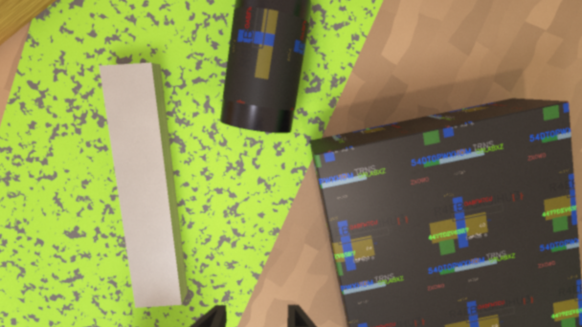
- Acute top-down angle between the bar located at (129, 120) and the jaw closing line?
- 87°
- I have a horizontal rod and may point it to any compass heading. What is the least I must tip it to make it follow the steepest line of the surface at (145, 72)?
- 0°
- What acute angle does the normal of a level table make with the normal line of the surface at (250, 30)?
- 24°
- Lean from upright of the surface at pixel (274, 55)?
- 75°
